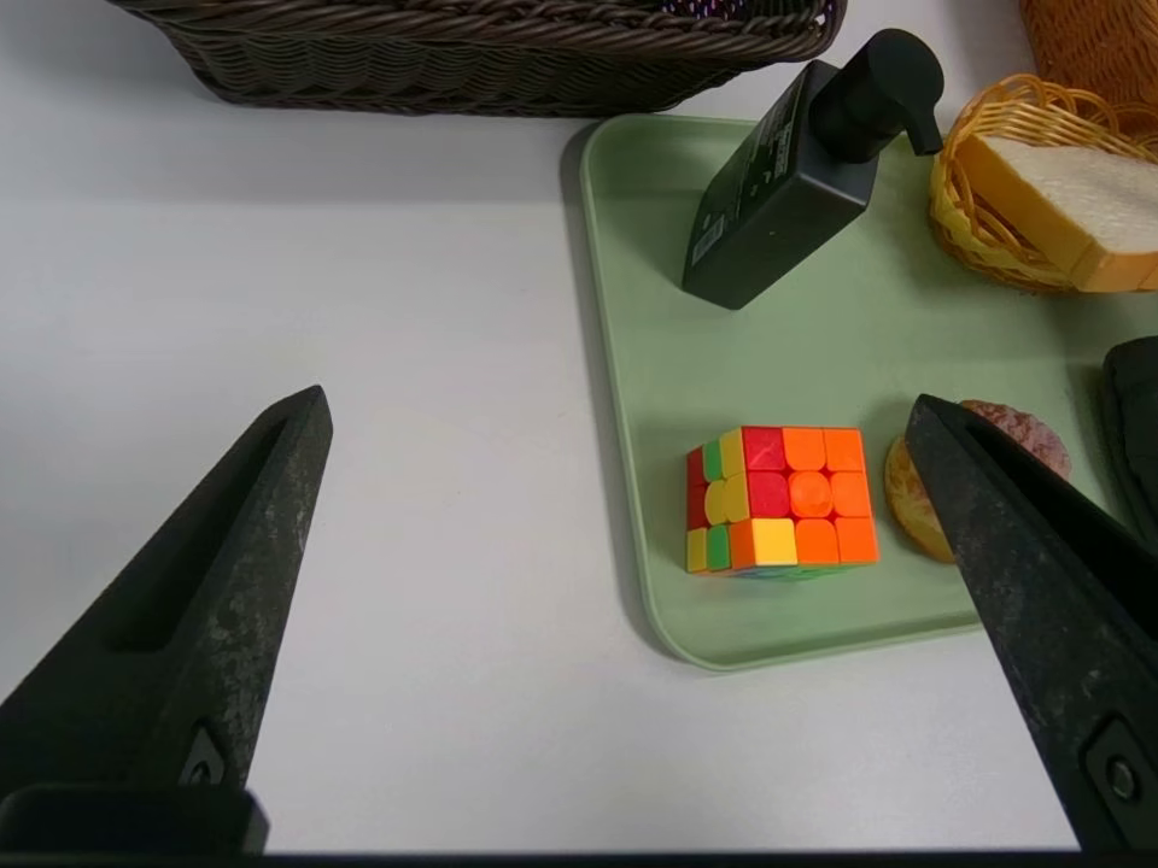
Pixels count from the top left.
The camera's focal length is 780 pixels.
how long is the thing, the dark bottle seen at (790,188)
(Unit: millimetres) About 133 millimetres, I think.
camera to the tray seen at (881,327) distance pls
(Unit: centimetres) It's 40.5 centimetres away.
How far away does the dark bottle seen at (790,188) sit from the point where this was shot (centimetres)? Roughly 28.9 centimetres.
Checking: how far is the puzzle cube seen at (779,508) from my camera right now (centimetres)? 29.8 centimetres or so.
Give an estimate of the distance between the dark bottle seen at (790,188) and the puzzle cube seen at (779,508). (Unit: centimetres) Approximately 12.0 centimetres.
